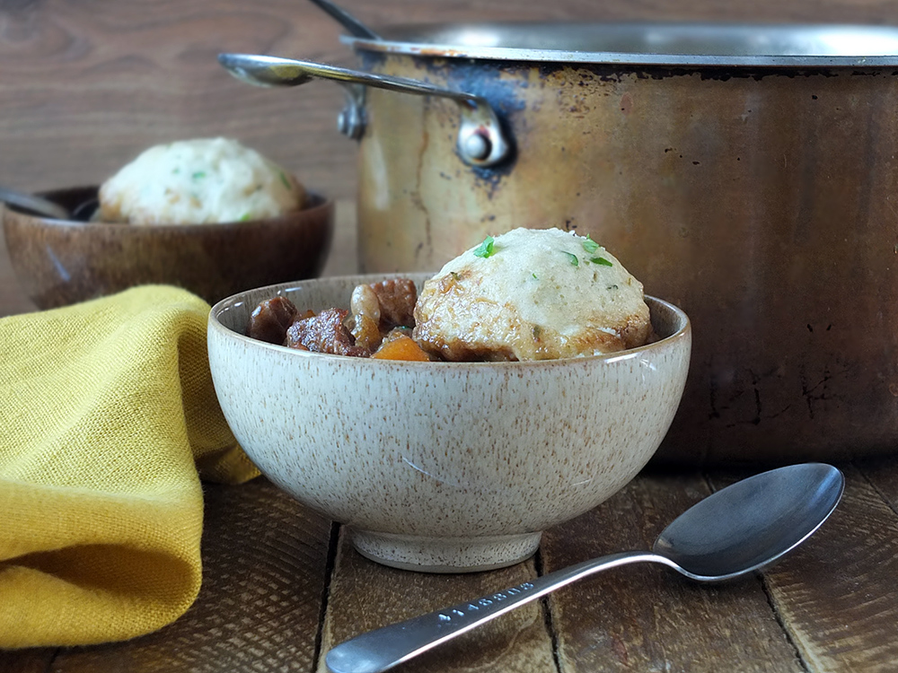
Input: Work out how far the herbed dumpling at 531,301 is from the chunk of browned meat at 324,335.
Output: 6.4 centimetres
Input: the depth at the chunk of browned meat at 324,335?
Output: 48.2 centimetres
Input: Tell me the distance from the viewpoint to the herbed dumpling at 531,301.
Output: 46.2 centimetres
Input: What's the distance between the carrot piece at 400,350 and the bowl rim at 441,364?
Output: 3.2 centimetres
Input: camera to the bowl rim at 441,364 distance pls
Output: 43.0 centimetres
Input: Give me the range from the camera to the carrot piece.
Output: 46.0 centimetres
Input: How far is the ceramic speckled bowl at 442,432 from where the picture was taken?
Output: 43.5 centimetres
